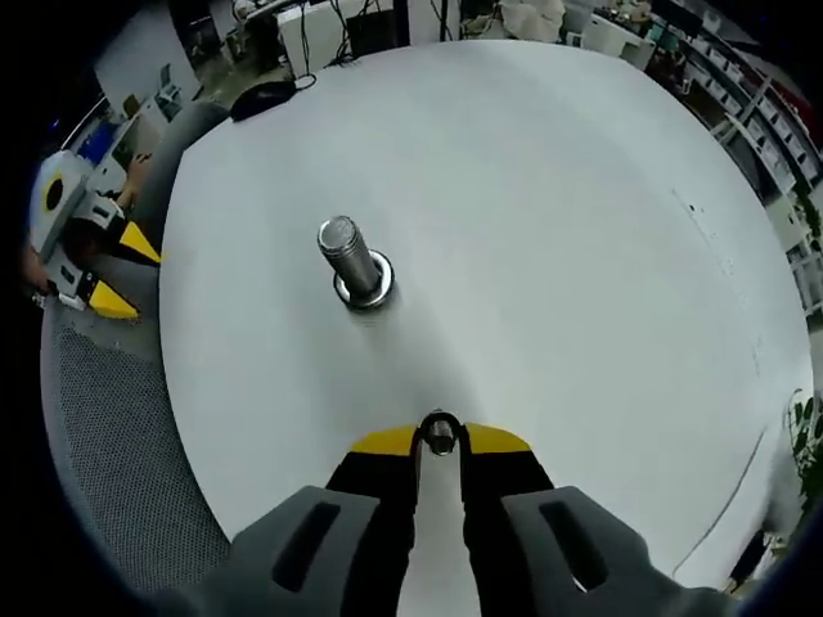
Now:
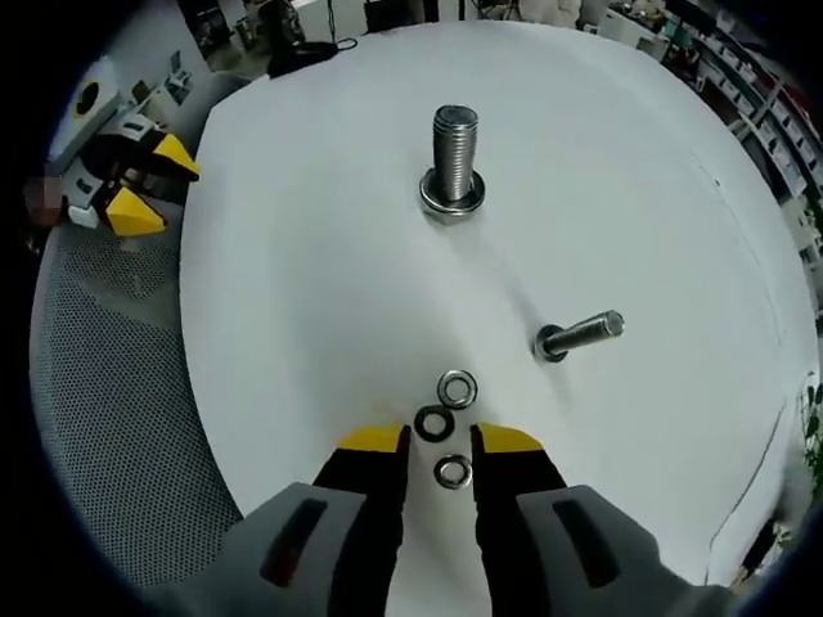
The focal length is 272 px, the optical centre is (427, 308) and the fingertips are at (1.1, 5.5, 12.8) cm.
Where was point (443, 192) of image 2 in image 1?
[352, 287]
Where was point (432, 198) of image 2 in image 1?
[345, 293]
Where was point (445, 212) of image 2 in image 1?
[357, 306]
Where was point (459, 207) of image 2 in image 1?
[368, 300]
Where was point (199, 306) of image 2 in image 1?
[181, 372]
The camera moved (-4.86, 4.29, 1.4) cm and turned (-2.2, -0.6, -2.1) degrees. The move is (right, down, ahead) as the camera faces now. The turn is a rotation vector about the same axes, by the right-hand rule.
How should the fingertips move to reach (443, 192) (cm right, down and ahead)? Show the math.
Match in image 1: (352, 287)
Lens distortion: small
Corrected for the turn = (352, 287) rotated by (2.2, 0.6, 2.1) degrees = (356, 274)
Disparity in x = 356 - 443 = -87 px
Pixels from centre = 356 - 427 = -71 px
Depth = (focal length * move right - pixels from centre * move ahead) / disparity = (272 * (-4.86) - (-71) * 1.4) / (-87) = (-1321.92 - (-99.4)) / (-87) = -1222.52 / (-87) = 14.1 cm
Right of the camera ~ 0.8 cm
Down from the camera ~ -6.4 cm
Offset = (right, down, depth) - fingertips = (0.8, -6.4, 14.1) - (1.1, 5.5, 12.8) = (-0.3, -11.9, 1.3) cm
Would closing now pinch that exact spot? no
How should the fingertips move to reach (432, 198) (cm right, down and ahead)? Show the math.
Match in image 1: (345, 293)
Lens distortion: small
Corrected for the turn = (345, 293) rotated by (2.2, 0.6, 2.1) degrees = (349, 280)
Disparity in x = 349 - 432 = -83 px
Pixels from centre = 349 - 427 = -78 px
Depth = (focal length * move right - pixels from centre * move ahead) / disparity = (272 * (-4.86) - (-78) * 1.4) / (-83) = (-1321.92 - (-109.2)) / (-83) = -1212.72 / (-83) = 14.6 cm
Right of the camera ~ 0.3 cm
Down from the camera ~ -6.3 cm
Offset = (right, down, depth) - fingertips = (0.3, -6.3, 14.6) - (1.1, 5.5, 12.8) = (-0.8, -11.8, 1.8) cm
Would closing now pinch that exact spot? no
